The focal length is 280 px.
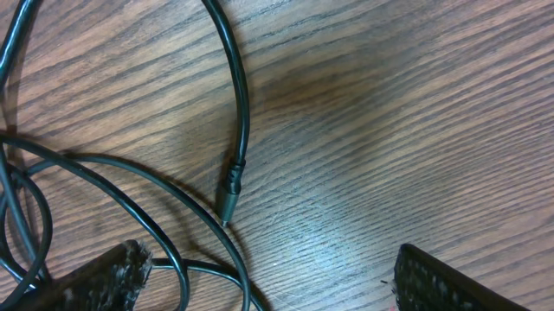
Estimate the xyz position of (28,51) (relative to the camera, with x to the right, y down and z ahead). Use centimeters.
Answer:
(-10.9, -4.6, 12.3)

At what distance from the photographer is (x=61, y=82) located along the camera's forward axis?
0.127m

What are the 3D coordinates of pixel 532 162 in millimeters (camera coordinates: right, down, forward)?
(120, 4, 129)

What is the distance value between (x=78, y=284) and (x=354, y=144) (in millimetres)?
111

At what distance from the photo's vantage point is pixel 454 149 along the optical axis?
0.422 feet

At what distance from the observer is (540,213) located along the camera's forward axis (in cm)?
13.7

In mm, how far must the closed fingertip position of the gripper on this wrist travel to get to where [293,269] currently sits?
68

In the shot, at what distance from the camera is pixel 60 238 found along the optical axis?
15.6 cm

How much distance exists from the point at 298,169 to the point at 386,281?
0.274 ft

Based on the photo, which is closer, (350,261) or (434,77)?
(434,77)

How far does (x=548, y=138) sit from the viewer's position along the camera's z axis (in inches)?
4.92

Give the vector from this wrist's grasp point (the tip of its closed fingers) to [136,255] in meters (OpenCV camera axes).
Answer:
(-0.042, -0.004, -0.010)

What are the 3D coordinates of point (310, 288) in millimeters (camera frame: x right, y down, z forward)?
(20, 77, 159)

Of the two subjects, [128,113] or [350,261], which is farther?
[350,261]

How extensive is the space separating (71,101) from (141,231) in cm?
7.4

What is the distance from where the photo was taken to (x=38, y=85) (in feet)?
0.420

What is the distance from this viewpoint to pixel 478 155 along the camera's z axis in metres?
0.129

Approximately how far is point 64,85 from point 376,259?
0.580 ft

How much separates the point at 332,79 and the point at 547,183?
0.376ft

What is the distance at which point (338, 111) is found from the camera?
4.94 inches

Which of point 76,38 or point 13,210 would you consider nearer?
point 76,38

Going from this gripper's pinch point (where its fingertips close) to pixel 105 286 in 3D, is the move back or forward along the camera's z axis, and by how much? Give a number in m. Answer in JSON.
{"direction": "back", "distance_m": 0.025}

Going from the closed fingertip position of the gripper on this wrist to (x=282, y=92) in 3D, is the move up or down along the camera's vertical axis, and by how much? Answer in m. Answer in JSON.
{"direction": "up", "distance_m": 0.062}

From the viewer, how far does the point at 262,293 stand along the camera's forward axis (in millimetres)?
162

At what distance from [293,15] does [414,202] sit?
4.10 inches
